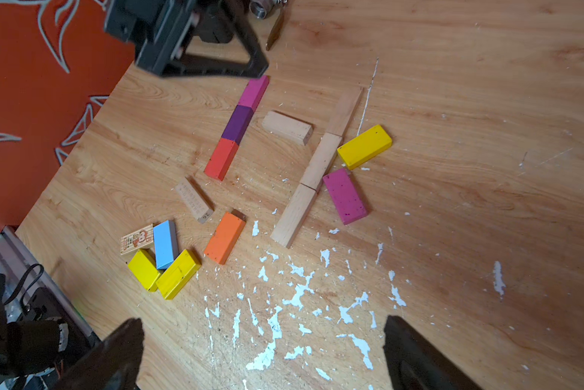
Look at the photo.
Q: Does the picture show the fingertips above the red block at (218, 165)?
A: Nope.
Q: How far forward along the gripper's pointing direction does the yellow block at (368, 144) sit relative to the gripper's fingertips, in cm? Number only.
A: 24.4
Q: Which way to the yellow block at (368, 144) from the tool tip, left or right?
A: right
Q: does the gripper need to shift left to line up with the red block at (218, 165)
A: Yep.
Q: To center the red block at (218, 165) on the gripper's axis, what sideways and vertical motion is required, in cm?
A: left: 7.4, then down: 5.7
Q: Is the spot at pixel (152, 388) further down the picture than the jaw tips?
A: Yep.
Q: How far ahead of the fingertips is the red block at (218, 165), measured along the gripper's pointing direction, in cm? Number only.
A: 29.7
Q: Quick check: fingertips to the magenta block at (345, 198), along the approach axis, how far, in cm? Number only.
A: 20.2
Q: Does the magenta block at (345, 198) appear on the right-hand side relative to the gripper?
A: Yep.
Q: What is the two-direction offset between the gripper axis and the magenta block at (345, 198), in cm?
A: right: 9.5, then down: 5.7
